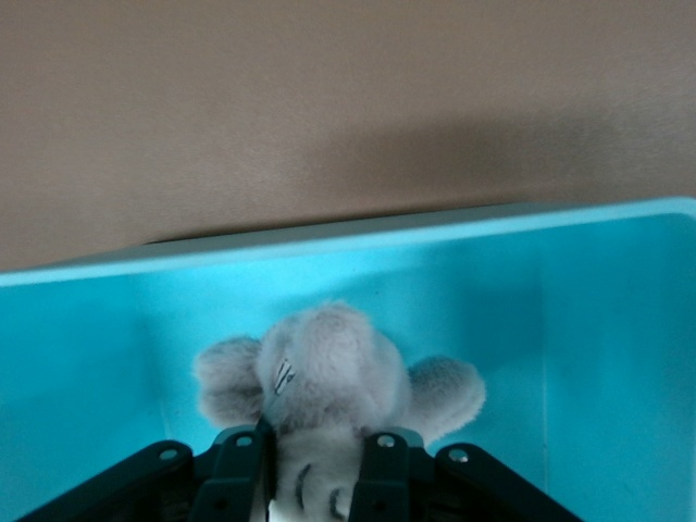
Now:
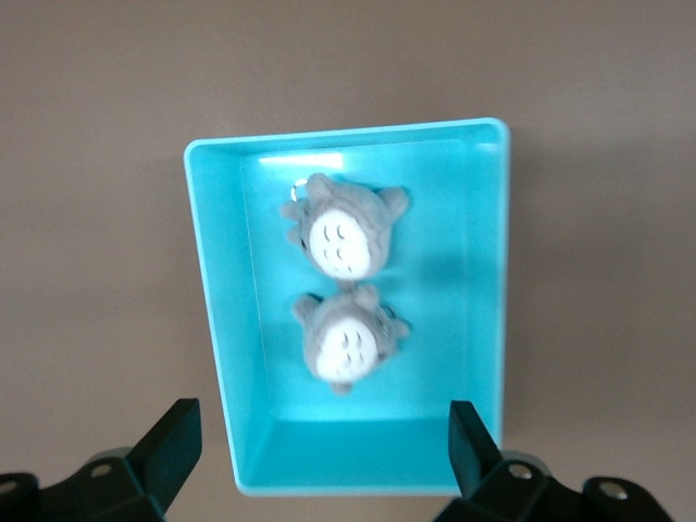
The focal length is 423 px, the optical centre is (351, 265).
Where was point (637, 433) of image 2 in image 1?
out of view
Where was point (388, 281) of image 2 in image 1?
hidden
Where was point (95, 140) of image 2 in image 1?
out of view
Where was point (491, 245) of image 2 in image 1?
[638, 455]
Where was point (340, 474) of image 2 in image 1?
out of view
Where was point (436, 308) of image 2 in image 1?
hidden
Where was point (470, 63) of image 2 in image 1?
[549, 60]
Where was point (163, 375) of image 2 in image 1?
out of view
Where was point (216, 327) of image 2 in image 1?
out of view
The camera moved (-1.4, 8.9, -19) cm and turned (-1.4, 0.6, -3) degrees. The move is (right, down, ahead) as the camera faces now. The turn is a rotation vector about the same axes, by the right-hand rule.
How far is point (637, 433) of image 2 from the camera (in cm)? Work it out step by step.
In image 1: out of view, so can't triangulate
Estimated depth ≈ 46.2 cm
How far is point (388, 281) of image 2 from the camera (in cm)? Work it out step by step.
In image 1: hidden, so can't triangulate
Estimated depth ≈ 44.0 cm
